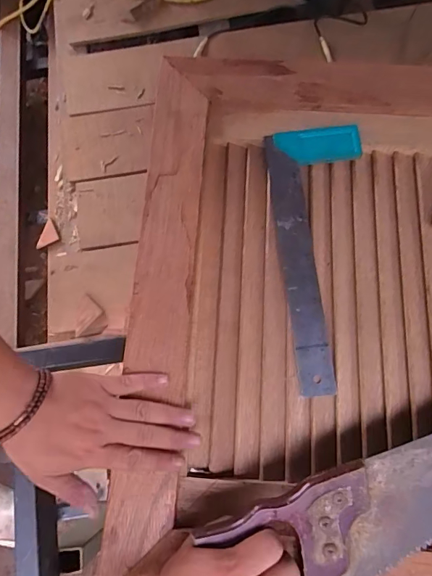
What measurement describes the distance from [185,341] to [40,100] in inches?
77.27

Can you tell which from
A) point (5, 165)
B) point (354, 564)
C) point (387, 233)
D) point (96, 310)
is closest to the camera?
point (354, 564)

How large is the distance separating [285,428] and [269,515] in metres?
0.091

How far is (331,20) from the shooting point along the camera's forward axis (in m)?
1.093

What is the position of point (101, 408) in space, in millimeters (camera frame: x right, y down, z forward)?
(-106, 112, 383)

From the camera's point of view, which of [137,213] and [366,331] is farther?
[137,213]

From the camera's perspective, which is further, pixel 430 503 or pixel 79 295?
pixel 79 295

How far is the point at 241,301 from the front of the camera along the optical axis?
456 mm

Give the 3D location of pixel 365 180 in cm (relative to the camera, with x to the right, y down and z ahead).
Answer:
(17.5, -12.6, 48.3)

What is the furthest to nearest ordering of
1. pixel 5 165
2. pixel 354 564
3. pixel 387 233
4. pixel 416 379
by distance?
pixel 5 165 → pixel 387 233 → pixel 416 379 → pixel 354 564

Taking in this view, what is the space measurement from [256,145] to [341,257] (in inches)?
6.74

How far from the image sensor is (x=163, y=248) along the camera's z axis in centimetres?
45.1

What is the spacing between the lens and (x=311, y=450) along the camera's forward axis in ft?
1.350

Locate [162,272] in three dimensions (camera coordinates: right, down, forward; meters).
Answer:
(-0.058, -0.017, 0.443)

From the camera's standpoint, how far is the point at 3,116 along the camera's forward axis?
51.91 inches

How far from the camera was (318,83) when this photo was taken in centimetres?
50.0

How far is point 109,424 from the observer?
38.0 centimetres

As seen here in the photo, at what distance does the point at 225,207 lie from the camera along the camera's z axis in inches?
19.35

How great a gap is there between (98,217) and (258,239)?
669 mm

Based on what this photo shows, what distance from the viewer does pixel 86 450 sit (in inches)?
14.52

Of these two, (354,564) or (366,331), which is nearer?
(354,564)

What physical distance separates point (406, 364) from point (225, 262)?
0.726 feet

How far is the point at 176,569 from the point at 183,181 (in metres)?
0.372
